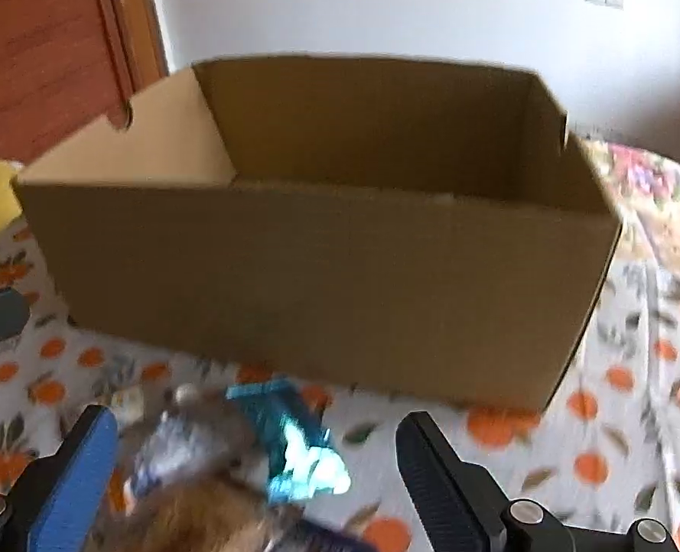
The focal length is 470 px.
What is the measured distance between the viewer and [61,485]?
70 millimetres

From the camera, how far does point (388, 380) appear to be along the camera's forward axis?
0.792 feet

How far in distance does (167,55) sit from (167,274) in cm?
215.6

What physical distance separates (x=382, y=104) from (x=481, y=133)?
86 mm

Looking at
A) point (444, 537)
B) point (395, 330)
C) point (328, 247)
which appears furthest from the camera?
point (395, 330)

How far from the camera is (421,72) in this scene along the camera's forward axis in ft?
1.157

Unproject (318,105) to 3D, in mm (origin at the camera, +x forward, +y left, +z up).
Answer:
(389, 15, 147)

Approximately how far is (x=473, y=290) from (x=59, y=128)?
1018 millimetres

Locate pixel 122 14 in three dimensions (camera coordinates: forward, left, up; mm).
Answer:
(975, 524, 682)

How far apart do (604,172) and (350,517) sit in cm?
110.4

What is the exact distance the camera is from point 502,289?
0.187 m

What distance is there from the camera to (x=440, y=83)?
0.354 meters

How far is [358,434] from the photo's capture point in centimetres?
23.1

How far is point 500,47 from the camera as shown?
5.425 feet

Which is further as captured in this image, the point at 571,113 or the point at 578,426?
the point at 571,113

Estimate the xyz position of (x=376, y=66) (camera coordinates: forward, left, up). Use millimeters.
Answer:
(358, -35, 169)

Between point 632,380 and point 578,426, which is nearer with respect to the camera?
point 578,426

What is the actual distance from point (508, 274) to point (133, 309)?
0.667 ft

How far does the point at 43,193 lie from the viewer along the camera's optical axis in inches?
8.22

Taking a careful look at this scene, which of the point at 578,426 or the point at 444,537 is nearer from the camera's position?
the point at 444,537

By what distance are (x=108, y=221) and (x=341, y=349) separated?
0.435ft

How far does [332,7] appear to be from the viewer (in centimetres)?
171.1

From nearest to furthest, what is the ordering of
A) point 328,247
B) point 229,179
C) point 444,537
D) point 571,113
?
point 444,537, point 328,247, point 229,179, point 571,113
